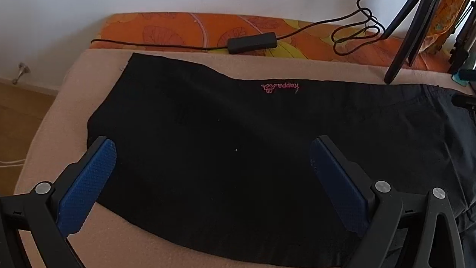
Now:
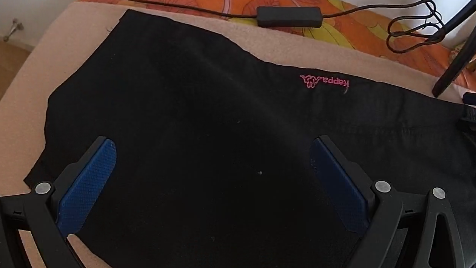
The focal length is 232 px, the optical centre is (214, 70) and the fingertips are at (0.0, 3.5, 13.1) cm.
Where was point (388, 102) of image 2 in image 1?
[333, 94]
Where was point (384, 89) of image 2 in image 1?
[329, 85]
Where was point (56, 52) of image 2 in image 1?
[81, 90]
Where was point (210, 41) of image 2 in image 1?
[195, 69]
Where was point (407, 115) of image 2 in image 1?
[354, 101]
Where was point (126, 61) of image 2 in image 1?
[139, 90]
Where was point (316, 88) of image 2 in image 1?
[274, 92]
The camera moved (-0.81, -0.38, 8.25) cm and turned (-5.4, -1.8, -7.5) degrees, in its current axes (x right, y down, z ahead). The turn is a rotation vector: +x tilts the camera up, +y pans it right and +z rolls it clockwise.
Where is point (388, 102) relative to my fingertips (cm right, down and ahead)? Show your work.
Same point in image 1: (333, 94)
Lens distortion: too large to triangulate
Depth by eye: about 17.0 cm
Right of the camera: about 16.1 cm
Down from the camera: about 3.0 cm
From the fingertips = (right, down, depth) - fingertips = (16.1, 3.0, 17.0) - (0.0, 3.5, 13.1) = (16.1, -0.5, 3.9) cm
Would closing now pinch that exact spot? no
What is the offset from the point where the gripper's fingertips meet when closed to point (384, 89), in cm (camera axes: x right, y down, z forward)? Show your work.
Same point in image 1: (329, 85)
Lens distortion: too large to triangulate
Depth by eye: about 17.7 cm
Right of the camera: about 16.1 cm
Down from the camera: about 1.9 cm
From the fingertips = (right, down, depth) - fingertips = (16.1, 1.9, 17.7) - (0.0, 3.5, 13.1) = (16.1, -1.6, 4.6) cm
Would closing now pinch that exact spot? no
